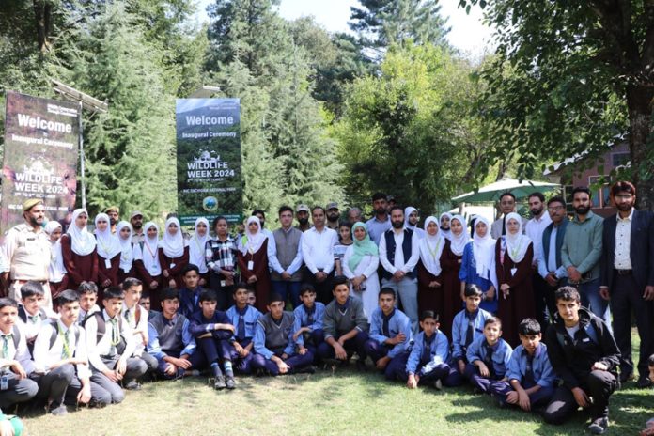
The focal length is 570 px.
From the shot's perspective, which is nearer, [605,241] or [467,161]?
[605,241]

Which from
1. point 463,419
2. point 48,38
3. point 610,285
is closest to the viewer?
point 463,419

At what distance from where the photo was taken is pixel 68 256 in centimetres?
689

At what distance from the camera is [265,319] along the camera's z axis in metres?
6.35

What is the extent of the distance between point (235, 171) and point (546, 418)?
19.7 feet

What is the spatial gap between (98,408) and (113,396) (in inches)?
6.5

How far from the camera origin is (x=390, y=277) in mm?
7043

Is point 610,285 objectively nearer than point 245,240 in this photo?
Yes

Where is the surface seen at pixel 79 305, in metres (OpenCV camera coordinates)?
(-2.36, 0.84, 5.43)

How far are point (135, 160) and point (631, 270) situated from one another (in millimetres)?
9717

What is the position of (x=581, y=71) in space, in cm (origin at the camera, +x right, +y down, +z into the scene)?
(306, -176, 686)

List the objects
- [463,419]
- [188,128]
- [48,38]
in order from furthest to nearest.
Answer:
1. [48,38]
2. [188,128]
3. [463,419]

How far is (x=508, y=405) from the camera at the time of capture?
491 cm

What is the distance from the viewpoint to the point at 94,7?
56.3ft

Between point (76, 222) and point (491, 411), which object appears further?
point (76, 222)

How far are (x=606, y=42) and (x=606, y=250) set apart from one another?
3241 millimetres

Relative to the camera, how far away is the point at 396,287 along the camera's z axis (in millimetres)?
6980

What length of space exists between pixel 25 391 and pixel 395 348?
347 centimetres

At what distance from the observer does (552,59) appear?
7.96 meters

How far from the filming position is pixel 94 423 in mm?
4676

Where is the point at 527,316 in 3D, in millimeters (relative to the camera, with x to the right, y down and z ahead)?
(2181, 1068, 6195)

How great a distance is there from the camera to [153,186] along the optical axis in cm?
1271

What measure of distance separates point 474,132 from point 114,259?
648 inches
